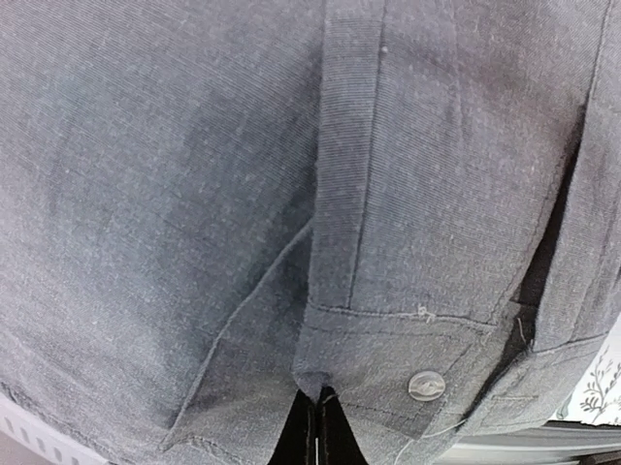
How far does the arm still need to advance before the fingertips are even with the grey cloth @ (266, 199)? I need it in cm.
0.6 centimetres
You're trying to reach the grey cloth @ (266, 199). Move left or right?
Left
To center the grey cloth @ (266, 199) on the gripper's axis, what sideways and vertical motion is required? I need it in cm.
1.1 centimetres left, 6.3 centimetres up
